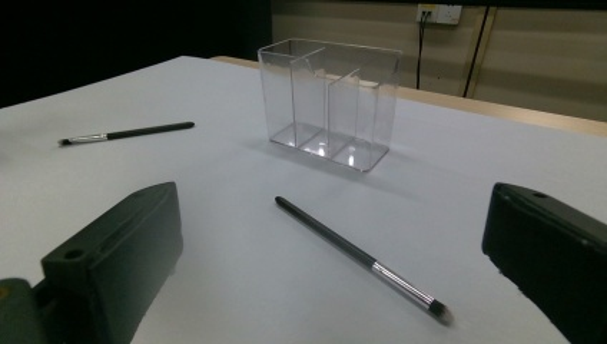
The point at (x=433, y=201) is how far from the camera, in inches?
10.2 in
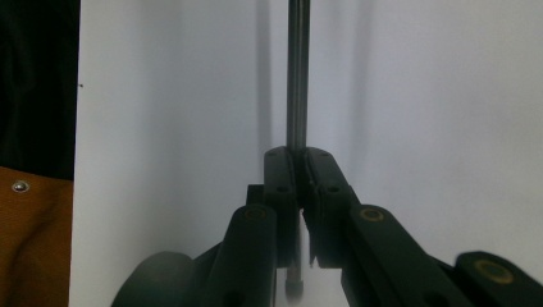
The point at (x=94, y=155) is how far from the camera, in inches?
6.4 in
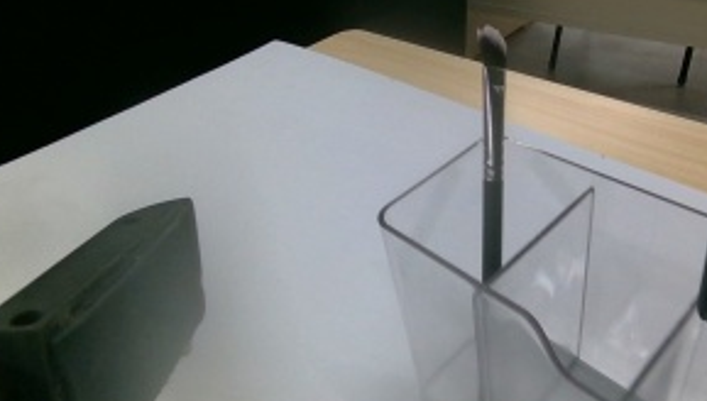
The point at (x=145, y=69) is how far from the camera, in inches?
31.6 in
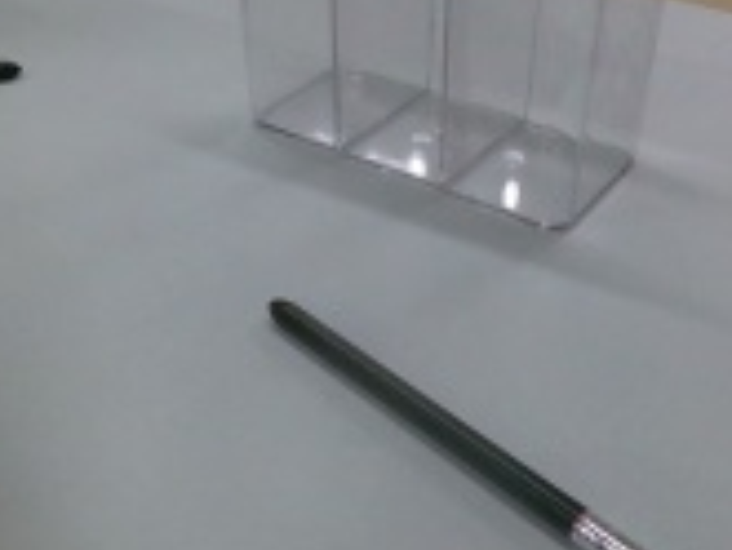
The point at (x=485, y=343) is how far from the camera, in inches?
10.0 in
